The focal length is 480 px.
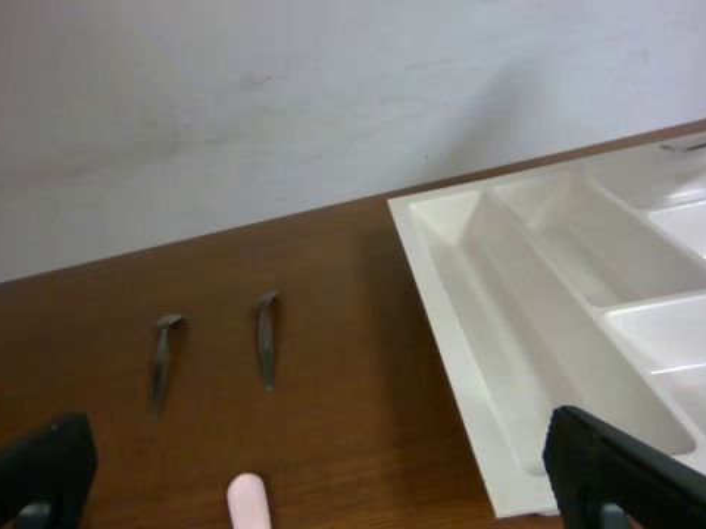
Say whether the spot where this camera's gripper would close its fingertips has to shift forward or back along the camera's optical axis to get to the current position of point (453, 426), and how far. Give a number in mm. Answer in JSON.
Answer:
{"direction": "forward", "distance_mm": 202}

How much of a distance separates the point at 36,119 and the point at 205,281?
0.291 meters

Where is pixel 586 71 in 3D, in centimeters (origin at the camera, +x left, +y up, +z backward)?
(-28.0, 23.4, -59.1)

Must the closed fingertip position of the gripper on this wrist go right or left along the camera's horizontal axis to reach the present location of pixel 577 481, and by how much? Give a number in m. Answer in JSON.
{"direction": "right", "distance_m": 0.047}

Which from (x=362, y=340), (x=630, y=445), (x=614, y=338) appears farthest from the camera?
(x=362, y=340)

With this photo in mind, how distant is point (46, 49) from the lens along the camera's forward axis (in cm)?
51.5

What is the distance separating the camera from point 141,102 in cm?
55.2

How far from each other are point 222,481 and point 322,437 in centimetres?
6.7

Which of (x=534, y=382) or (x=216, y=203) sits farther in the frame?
(x=216, y=203)

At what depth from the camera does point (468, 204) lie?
1.505ft

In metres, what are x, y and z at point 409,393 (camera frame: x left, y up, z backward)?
(-0.038, -0.087, -0.327)

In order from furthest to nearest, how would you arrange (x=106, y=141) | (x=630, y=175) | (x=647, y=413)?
(x=106, y=141) > (x=630, y=175) > (x=647, y=413)

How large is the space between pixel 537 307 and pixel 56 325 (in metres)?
0.477

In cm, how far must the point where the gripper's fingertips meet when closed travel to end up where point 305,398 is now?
25.2

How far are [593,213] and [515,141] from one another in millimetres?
232

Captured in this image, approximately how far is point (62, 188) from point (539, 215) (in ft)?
1.848

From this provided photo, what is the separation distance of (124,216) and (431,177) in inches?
16.07

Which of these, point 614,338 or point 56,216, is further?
point 56,216

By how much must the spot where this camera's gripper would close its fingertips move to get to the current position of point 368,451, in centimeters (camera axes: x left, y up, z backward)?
(-1.6, -8.0, -19.6)

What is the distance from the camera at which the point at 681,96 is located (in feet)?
2.026

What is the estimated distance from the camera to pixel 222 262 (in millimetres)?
551

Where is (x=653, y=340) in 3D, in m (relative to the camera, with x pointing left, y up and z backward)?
(-0.171, -0.043, -0.281)

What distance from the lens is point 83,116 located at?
55.0 centimetres

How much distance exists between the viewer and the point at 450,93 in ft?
1.926

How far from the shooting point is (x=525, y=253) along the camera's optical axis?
1.208 ft

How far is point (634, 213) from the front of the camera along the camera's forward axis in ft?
1.202

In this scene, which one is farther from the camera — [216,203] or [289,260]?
[216,203]
